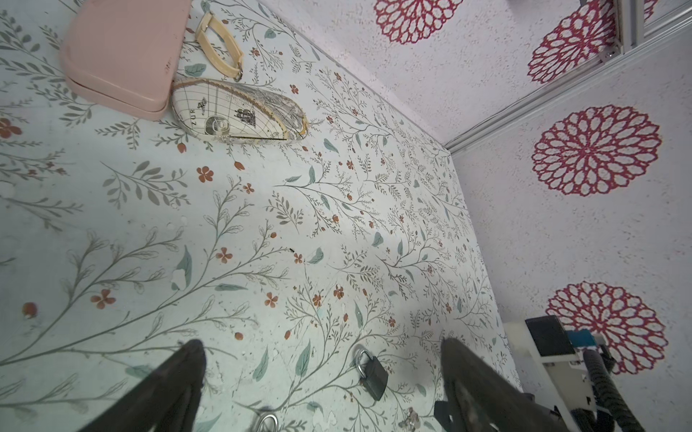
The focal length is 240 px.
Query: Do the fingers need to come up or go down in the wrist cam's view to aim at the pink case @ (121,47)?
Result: up
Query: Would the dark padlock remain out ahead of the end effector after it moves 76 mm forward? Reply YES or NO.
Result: YES
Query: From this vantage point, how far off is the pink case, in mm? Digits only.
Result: 202
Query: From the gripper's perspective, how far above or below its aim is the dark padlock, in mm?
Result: down: 194
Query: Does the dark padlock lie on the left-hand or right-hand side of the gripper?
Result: right
